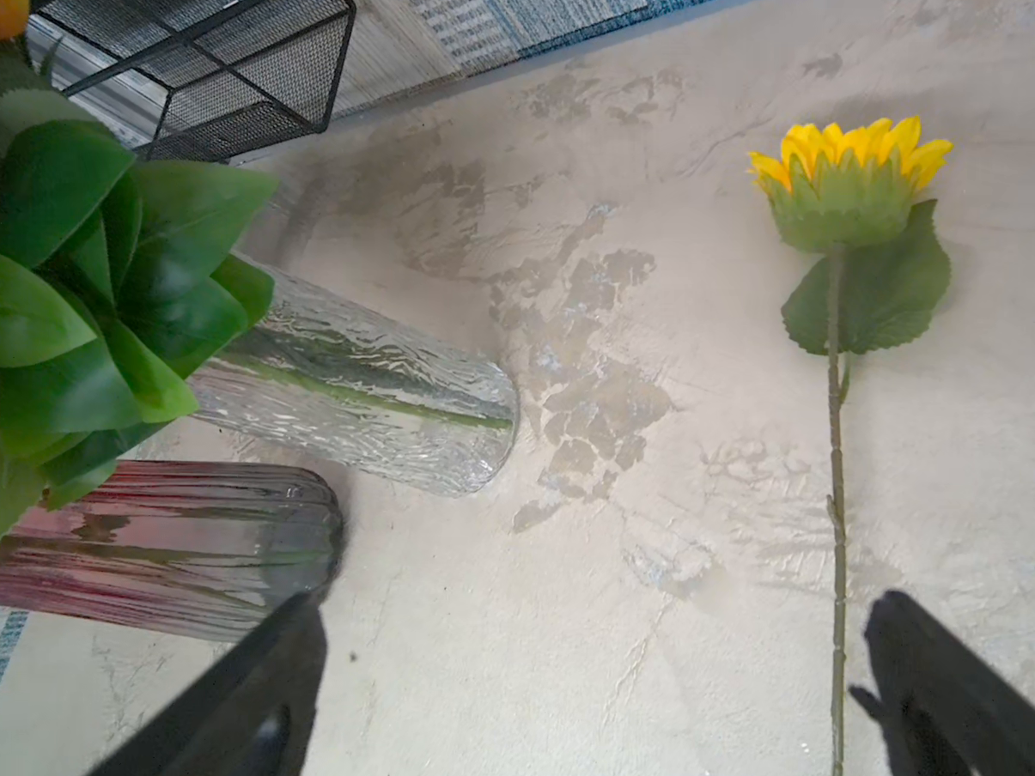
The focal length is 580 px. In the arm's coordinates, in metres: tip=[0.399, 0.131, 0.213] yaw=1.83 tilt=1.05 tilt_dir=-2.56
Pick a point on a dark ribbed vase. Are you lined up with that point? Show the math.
Dark ribbed vase: at (140, 551)
Where the gripper would land, going straight down: (817, 646)
Gap right in the image ≈ -0.317 m
Gap up in the image ≈ 0.037 m
Image right, in the arm's axes = (cos(yaw), sin(yaw)) = (cos(1.83), sin(1.83)) = (-0.256, 0.967)
Image up, in the arm's axes = (-sin(yaw), cos(yaw)) = (-0.967, -0.256)
Move = gap right × image right + gap up × image up = -0.317 × (-0.256, 0.967) + 0.037 × (-0.967, -0.256) = (0.045, -0.316) m
Target = tip + move = (0.399, 0.131) + (0.045, -0.316) = (0.444, -0.185) m
Length of the move = √(0.045² + (-0.316)²) = 0.319 m
Lined up (within 0.02 m)? 0.319 ≥ 0.02, so no
